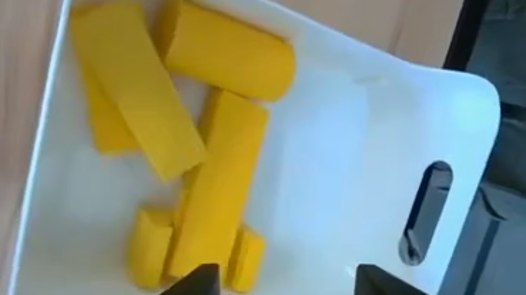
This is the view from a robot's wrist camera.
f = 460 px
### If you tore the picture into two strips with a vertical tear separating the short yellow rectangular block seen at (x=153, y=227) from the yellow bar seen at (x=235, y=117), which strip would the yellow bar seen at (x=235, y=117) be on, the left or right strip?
right

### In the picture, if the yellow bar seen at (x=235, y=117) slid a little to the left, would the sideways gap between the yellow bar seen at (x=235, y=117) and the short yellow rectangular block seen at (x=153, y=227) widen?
no

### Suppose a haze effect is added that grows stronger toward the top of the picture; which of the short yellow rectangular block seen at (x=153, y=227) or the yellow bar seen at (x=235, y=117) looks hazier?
the yellow bar

